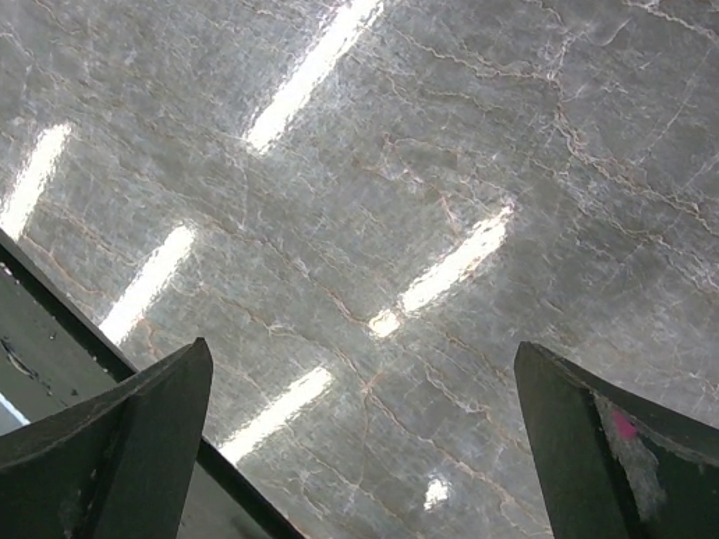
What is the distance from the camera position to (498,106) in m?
0.25

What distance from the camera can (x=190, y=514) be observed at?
0.43 m

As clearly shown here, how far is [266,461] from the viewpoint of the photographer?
0.38m

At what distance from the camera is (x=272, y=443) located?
0.38 meters

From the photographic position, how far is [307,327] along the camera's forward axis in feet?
1.08

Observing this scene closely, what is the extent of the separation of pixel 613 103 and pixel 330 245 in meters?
0.15

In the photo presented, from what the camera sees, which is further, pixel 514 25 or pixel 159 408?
pixel 514 25

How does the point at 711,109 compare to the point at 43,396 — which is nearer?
the point at 711,109

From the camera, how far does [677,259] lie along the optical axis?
9.63 inches

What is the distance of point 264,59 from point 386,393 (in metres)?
0.20

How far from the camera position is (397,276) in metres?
0.30

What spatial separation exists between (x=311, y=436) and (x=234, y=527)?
127 mm

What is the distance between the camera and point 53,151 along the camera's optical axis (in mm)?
347

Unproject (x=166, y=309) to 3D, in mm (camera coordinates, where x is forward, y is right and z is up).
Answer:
(363, -128, -27)

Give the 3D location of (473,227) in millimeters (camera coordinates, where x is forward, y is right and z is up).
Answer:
(272, 57, 21)

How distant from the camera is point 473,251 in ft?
0.91

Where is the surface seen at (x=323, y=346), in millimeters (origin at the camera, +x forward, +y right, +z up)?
(331, -21, -47)

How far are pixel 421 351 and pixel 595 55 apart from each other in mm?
171

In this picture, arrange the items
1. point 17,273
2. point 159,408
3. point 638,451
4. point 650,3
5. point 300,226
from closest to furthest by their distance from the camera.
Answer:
1. point 638,451
2. point 159,408
3. point 650,3
4. point 300,226
5. point 17,273

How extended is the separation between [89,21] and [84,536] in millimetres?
303

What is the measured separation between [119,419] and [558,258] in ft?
0.72

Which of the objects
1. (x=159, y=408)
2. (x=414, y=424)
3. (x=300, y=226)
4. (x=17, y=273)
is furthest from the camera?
(x=17, y=273)
